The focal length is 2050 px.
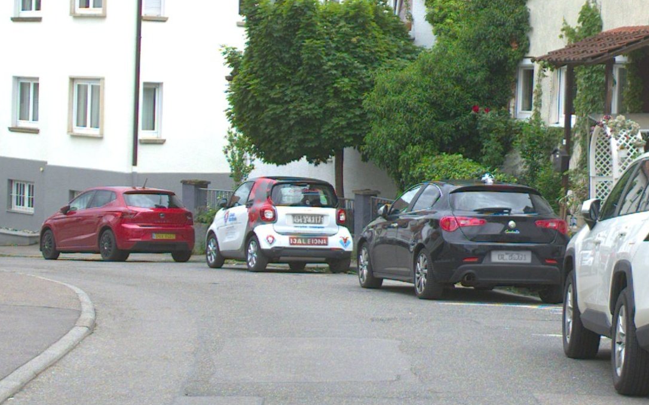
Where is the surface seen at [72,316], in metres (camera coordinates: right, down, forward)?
(-2.28, 1.03, 18.65)

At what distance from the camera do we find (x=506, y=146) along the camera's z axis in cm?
3441

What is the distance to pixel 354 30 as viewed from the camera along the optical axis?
1498 inches

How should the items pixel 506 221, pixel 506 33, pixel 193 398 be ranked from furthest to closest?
pixel 506 33 > pixel 506 221 > pixel 193 398

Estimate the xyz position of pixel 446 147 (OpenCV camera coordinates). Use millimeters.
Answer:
(2063, -933, 34667)

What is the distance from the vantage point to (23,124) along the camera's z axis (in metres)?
54.1

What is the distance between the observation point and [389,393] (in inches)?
524

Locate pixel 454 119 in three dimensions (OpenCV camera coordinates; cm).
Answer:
(222, -141, 3492)

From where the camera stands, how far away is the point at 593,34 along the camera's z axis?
106ft

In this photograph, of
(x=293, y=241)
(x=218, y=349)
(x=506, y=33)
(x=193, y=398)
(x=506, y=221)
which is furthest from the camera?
(x=506, y=33)

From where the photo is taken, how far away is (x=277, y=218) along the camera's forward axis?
3250 cm

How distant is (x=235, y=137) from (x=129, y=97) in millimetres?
2753

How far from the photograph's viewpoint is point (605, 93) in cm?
3192

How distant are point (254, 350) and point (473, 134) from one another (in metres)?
19.2

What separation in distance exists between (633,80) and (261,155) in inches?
517

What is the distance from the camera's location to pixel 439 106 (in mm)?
34751

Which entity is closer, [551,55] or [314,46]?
[551,55]

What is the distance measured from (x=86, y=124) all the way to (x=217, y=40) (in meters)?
3.89

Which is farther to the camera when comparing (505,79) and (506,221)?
(505,79)

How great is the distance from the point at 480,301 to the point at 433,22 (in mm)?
17145

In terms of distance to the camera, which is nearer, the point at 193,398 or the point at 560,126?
the point at 193,398

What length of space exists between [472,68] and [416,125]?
135cm

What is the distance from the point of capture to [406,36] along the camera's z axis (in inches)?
1521
